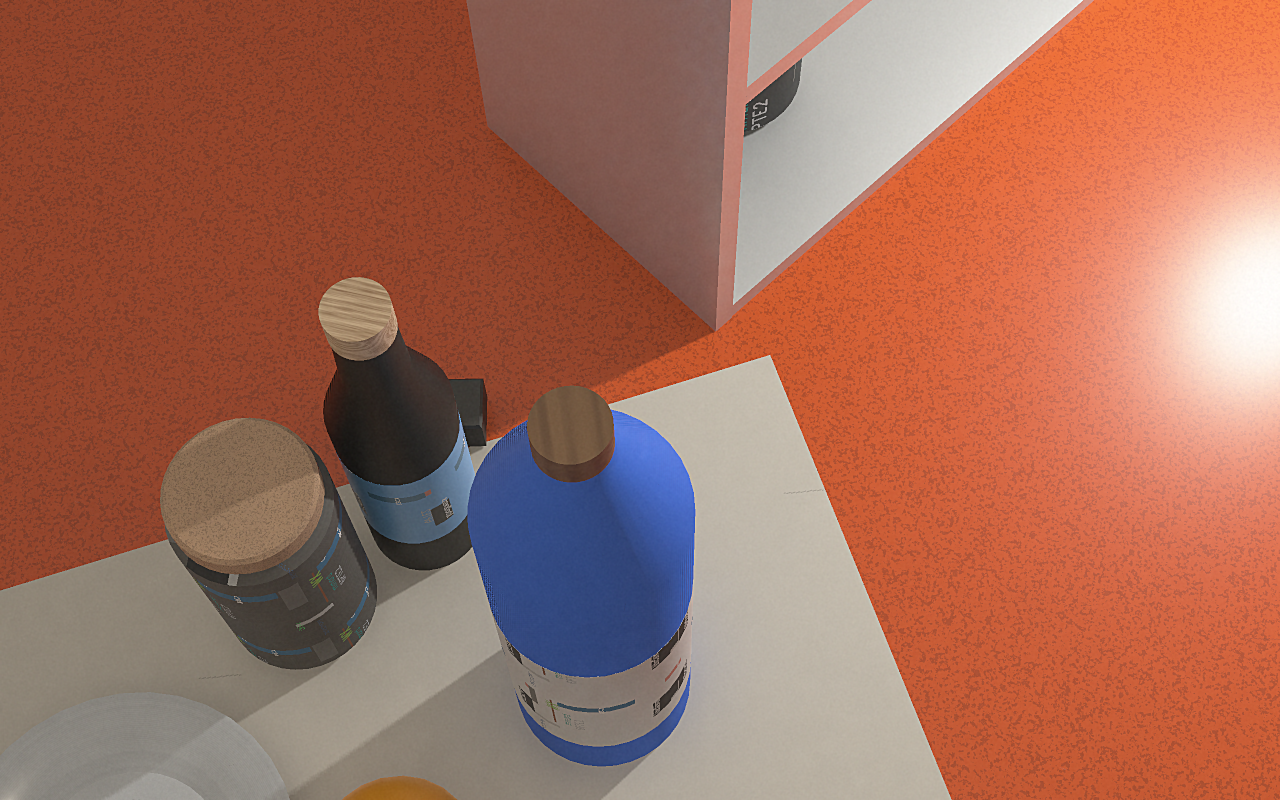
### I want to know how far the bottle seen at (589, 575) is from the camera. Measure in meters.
0.642 m

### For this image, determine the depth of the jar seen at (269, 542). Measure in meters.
0.755 m

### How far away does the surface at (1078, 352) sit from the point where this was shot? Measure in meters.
0.958 m

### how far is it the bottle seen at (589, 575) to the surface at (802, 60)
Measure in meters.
0.483 m

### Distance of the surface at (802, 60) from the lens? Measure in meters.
1.029 m

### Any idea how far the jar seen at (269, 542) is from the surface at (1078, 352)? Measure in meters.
0.458 m

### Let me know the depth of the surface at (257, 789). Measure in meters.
0.849 m

